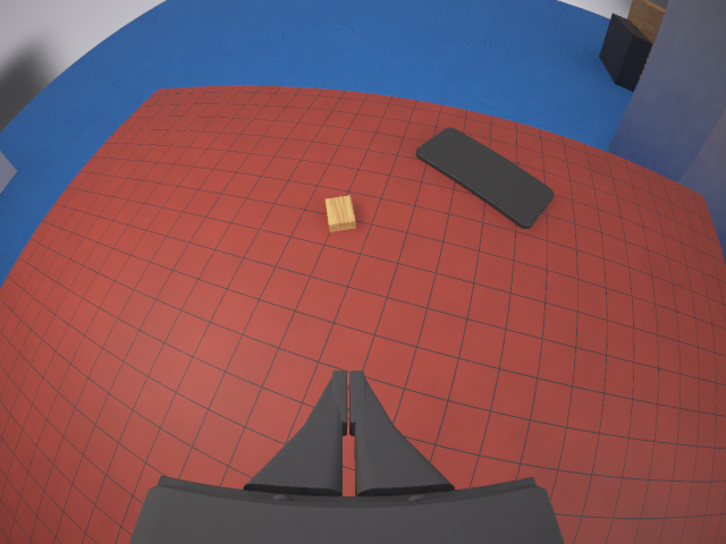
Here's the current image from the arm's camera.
the phone at (487,176) depth from viewpoint (centimetres) ... 33.9
front-most of the spot at (197,187), the block at (340,213) ... block at (340,213)
the spot at (250,268) to the phone at (487,176) straight line (centimetres) ... 25.4
the block at (340,213) ↔ the spot at (197,187) distance (centimetres) ... 18.1
nearer item, the spot at (431,48) vs the spot at (250,268) ... spot at (250,268)
